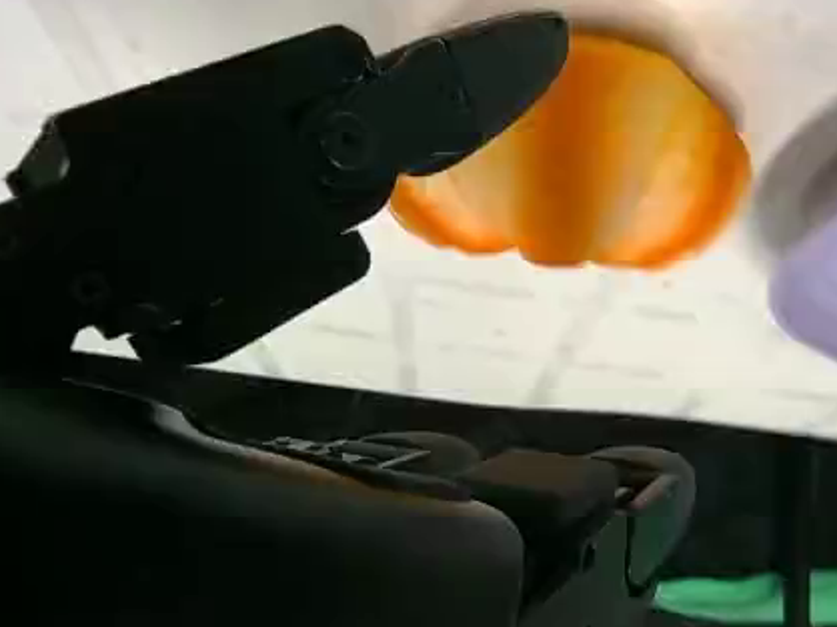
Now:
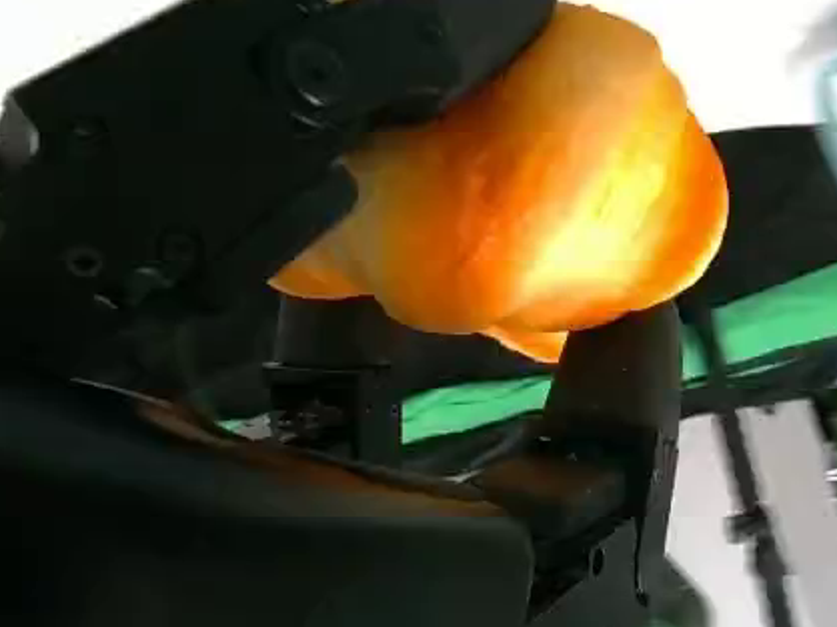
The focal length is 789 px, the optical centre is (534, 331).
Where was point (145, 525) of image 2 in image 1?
on the gripper
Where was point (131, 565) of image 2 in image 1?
on the gripper
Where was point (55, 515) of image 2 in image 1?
on the gripper
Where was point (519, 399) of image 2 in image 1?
hidden
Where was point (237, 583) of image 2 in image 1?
on the gripper
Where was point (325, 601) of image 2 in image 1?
on the gripper
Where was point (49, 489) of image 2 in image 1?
on the gripper
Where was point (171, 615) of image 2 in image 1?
on the gripper
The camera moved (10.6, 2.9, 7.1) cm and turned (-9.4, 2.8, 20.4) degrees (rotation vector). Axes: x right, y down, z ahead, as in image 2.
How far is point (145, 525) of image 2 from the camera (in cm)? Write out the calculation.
Same point in image 1: it moves with the camera, so can't triangulate
Estimated depth ≈ 5.2 cm
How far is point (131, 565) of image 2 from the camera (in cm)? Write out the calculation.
Same point in image 1: it moves with the camera, so can't triangulate
Estimated depth ≈ 5.2 cm
